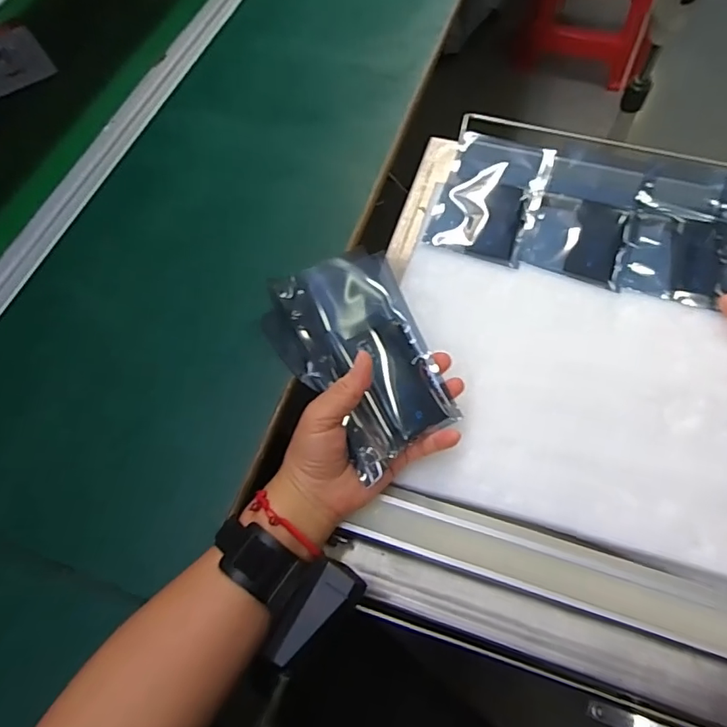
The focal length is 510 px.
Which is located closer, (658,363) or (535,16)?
(658,363)

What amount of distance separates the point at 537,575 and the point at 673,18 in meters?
0.960

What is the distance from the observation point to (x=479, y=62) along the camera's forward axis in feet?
5.082

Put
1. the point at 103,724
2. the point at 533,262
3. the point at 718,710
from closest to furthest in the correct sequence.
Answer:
1. the point at 103,724
2. the point at 718,710
3. the point at 533,262

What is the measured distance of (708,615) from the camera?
14.06 inches

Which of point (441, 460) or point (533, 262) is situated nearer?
point (441, 460)

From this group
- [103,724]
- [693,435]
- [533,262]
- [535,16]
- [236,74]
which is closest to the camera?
[103,724]

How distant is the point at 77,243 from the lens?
527mm

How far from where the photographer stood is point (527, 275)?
48.2 centimetres

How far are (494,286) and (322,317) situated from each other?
0.609 feet

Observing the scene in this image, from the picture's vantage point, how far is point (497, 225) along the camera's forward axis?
0.503m

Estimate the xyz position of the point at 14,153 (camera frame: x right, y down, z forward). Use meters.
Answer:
(-0.419, -0.252, 0.612)

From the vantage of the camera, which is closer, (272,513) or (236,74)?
(272,513)

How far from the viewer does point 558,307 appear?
0.463 metres

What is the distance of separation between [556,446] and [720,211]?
291 millimetres

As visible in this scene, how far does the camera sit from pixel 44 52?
65.9 centimetres

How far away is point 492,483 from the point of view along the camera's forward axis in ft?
1.311

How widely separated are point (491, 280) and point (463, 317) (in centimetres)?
5.2

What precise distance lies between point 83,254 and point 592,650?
0.572 m

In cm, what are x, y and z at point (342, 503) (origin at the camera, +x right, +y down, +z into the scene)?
(-1.4, 9.7, 35.3)

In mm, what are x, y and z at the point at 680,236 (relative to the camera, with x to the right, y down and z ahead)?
(302, -120, 487)

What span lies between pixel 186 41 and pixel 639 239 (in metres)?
0.607

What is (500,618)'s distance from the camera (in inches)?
15.40
